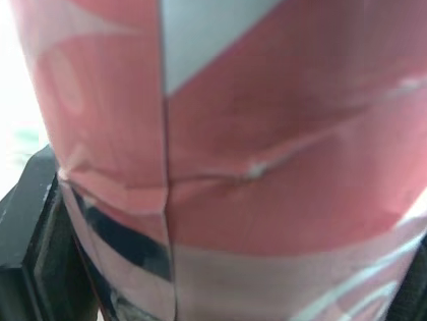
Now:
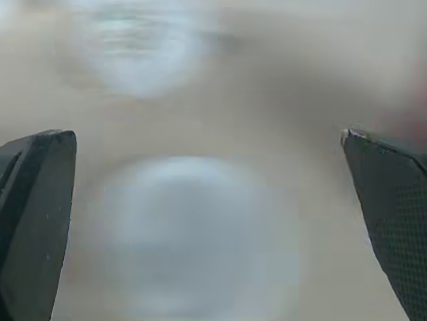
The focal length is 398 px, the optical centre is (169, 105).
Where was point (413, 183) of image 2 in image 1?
on the gripper
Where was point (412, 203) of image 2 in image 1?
on the gripper
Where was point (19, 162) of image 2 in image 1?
on the gripper
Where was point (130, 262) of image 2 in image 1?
out of view
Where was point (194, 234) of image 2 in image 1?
out of view
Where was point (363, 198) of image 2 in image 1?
on the gripper
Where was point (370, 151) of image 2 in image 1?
on the gripper
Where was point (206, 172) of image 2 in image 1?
out of view
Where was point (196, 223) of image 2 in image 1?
out of view
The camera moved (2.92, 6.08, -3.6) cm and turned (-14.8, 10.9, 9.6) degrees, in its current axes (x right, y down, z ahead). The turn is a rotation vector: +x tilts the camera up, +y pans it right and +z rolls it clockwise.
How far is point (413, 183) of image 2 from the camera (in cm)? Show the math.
In image 1: it moves with the camera, so can't triangulate
Depth by eye ≈ 7.3 cm
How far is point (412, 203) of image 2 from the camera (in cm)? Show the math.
In image 1: it moves with the camera, so can't triangulate
Depth by eye ≈ 7.3 cm
